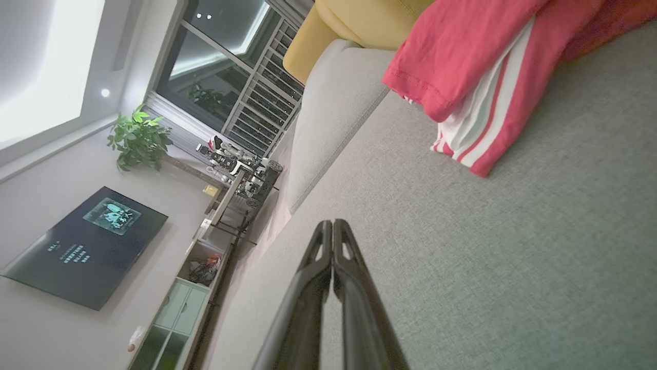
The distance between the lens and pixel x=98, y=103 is 125.2 inches.
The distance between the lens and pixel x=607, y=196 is 4.9 inches.
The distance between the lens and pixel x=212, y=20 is 133.9 inches.
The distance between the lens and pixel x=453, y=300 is 6.6 inches.
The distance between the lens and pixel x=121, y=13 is 107.2 inches.
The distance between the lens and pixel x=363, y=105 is 25.3 inches.
